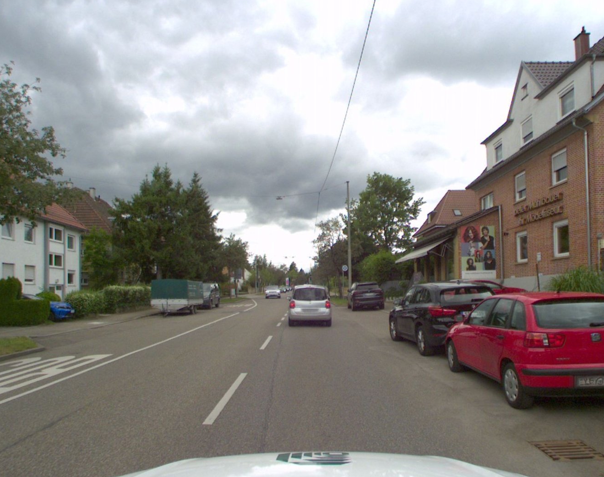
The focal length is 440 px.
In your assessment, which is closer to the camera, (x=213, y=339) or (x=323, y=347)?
(x=323, y=347)

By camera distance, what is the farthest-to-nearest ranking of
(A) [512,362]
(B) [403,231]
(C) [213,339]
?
(B) [403,231] → (C) [213,339] → (A) [512,362]

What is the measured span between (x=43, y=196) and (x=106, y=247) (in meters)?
30.3

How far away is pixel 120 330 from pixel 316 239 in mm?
26431

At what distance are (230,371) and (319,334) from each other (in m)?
6.04

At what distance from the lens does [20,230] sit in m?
29.5

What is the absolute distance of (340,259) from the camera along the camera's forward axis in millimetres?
48774

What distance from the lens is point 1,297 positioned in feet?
60.1

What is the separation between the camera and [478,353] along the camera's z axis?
255 inches

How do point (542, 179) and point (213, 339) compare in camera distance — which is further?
point (542, 179)

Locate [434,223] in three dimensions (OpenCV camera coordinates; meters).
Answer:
(14.60, -1.55, 49.26)

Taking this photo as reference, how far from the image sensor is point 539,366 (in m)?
4.94

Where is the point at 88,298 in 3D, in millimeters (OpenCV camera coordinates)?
(-10753, 3033, 22212)

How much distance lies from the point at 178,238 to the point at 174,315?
61.3ft

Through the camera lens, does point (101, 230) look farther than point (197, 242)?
No

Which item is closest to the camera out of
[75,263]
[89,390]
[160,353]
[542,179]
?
[89,390]

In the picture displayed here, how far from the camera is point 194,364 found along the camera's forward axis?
334 inches

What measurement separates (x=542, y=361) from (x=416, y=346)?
232 inches

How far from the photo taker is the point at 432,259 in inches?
1444

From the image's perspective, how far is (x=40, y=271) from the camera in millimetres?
31396

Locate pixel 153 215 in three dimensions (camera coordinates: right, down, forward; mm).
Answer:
(-14455, -2098, 43739)

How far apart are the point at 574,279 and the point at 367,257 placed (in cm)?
3078

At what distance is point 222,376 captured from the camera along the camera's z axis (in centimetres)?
733
